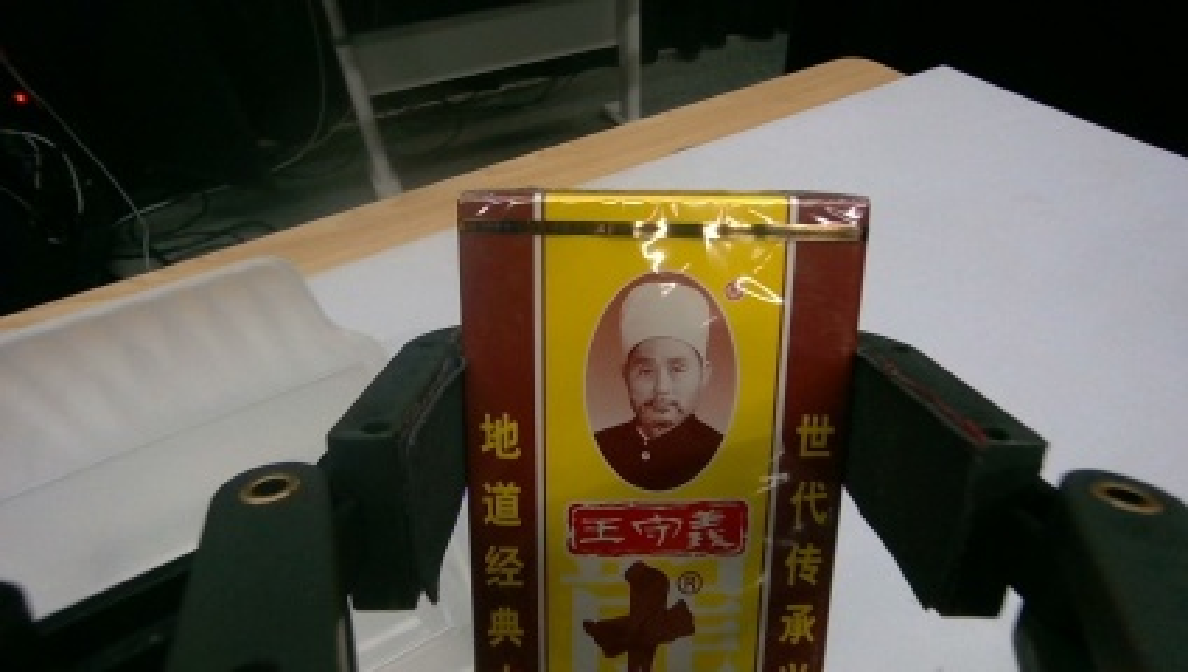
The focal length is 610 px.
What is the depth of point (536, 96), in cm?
189.3
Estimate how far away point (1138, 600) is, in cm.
4.9
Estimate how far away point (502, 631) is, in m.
0.094
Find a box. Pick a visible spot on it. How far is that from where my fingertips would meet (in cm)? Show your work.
Where the fingertips would meet: at (646, 376), depth ≈ 11.4 cm
Box: at (662, 303), depth ≈ 8.2 cm
Ahead = object depth − fingertip depth = 8.2 − 11.4 = -3.2 cm
Right of the fingertips ≈ 0.0 cm
Down from the fingertips ≈ -1.2 cm
Total distance = √(ahead² + right² + down²) = √((-3.2)² + 0.0² + (-1.2)²) = 3.4 cm
